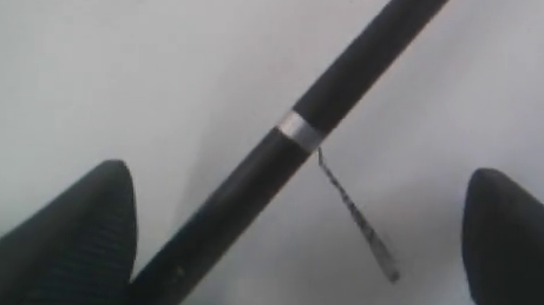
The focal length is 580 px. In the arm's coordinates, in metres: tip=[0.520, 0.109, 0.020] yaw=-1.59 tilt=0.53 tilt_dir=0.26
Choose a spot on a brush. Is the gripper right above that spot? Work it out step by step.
Brush: at (313, 117)
Going straight down, the gripper lands at: (310, 226)
Gap right in the picture ≈ 0.006 m
Gap up in the picture ≈ 0.023 m
Picture right, in the arm's axes = (cos(yaw), sin(yaw)) = (cos(-1.59), sin(-1.59)) = (-0.019, -1.000)
Picture up, in the arm's axes = (-sin(yaw), cos(yaw)) = (1.000, -0.019)
Move = gap right * picture right + gap up * picture up = 0.006 * (-0.019, -1.000) + 0.023 * (1.000, -0.019) = (0.023, -0.006) m
New position = tip + move = (0.520, 0.109) + (0.023, -0.006) = (0.543, 0.103) m
Distance to move = sqrt(0.023^2 + (-0.006)^2) = 0.024 m
Lined up (within 0.02 m)? 0.024 >= 0.02, so no
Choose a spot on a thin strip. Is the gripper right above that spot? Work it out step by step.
Thin strip: at (358, 221)
Going straight down, the gripper lands at: (310, 226)
Gap right in the picture ≈ 0.012 m
Gap up in the picture ≈ 0.001 m
Picture right, in the arm's axes = (cos(yaw), sin(yaw)) = (cos(-1.59), sin(-1.59)) = (-0.019, -1.000)
Picture up, in the arm's axes = (-sin(yaw), cos(yaw)) = (1.000, -0.019)
Move = gap right * picture right + gap up * picture up = 0.012 * (-0.019, -1.000) + 0.001 * (1.000, -0.019) = (0.001, -0.012) m
New position = tip + move = (0.520, 0.109) + (0.001, -0.012) = (0.521, 0.097) m
Distance to move = sqrt(0.001^2 + (-0.012)^2) = 0.012 m
Lined up (within 0.02 m)? 0.012 < 0.02, so yes
